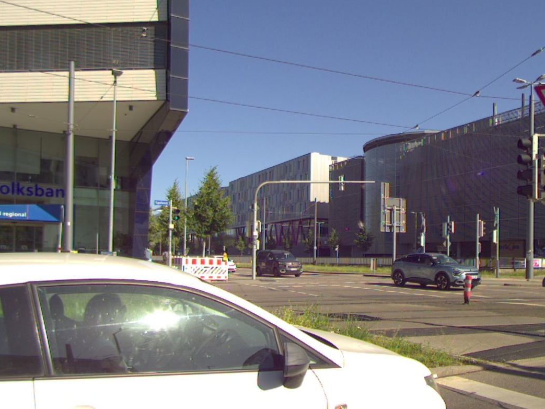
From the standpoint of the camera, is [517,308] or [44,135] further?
[44,135]

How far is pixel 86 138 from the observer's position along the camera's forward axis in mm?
34038

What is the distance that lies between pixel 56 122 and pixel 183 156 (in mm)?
11699

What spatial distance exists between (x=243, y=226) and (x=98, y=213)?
1497 centimetres

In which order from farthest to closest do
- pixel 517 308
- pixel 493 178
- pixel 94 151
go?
pixel 493 178 > pixel 94 151 > pixel 517 308

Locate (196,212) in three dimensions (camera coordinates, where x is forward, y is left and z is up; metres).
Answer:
(36.59, 5.30, -0.61)

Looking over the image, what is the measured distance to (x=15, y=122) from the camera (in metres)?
31.6

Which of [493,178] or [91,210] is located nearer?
[91,210]

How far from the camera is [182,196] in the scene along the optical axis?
40940mm

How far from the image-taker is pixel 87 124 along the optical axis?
103 ft

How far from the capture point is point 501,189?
7792cm

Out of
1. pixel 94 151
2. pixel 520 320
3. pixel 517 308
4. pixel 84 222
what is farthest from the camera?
pixel 84 222

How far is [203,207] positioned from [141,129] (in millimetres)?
6899

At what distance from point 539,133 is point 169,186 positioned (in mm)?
39215

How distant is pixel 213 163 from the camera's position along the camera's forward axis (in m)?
37.8

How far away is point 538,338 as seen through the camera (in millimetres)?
8096

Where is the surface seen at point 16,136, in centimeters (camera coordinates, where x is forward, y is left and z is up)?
(3234, 1534, 385)

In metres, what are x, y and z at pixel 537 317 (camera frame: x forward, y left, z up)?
(10.74, -5.77, -2.35)

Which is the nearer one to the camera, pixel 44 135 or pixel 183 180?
pixel 44 135

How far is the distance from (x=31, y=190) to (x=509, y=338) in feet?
99.8

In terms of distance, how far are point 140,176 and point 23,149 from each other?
720cm

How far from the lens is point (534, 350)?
718 cm

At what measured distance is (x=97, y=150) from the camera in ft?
112
